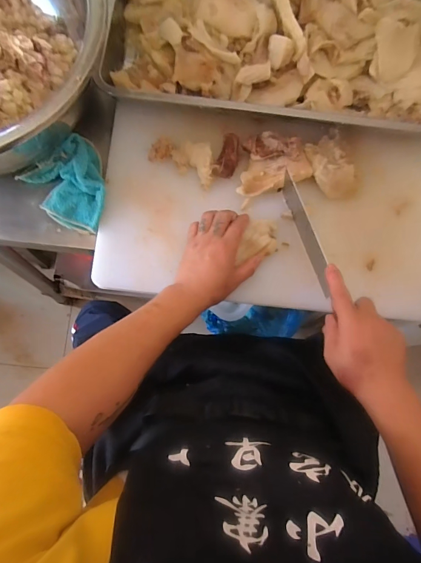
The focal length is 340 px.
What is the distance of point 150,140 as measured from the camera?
595 millimetres

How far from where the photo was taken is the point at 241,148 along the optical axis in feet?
1.917

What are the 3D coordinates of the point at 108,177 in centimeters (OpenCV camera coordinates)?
(-15.5, -15.3, 56.4)

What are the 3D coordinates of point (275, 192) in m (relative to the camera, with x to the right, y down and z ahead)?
(0.107, -0.137, 0.577)

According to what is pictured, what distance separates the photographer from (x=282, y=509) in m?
0.250

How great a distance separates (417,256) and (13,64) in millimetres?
668

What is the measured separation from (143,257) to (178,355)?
165 mm

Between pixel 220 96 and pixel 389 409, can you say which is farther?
pixel 220 96

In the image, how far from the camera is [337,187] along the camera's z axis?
55.0 cm

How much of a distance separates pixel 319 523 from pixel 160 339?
0.254m

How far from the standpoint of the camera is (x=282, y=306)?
529 mm

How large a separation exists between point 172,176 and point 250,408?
1.226ft

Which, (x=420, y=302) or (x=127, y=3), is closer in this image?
(x=420, y=302)

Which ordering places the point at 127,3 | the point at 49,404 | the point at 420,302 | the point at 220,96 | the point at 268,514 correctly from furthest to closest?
the point at 127,3 > the point at 220,96 > the point at 420,302 > the point at 49,404 > the point at 268,514

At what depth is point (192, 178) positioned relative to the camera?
1.877 ft

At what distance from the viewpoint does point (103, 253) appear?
21.04 inches

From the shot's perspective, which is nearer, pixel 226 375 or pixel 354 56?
pixel 226 375

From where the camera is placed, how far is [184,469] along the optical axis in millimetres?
272

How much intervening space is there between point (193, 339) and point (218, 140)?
32.2cm

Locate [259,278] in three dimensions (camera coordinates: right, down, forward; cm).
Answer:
(7.7, 0.0, 53.7)

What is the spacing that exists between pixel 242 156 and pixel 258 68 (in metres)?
0.120

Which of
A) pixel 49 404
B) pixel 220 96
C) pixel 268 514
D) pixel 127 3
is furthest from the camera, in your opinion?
pixel 127 3

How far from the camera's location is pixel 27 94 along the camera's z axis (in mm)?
570
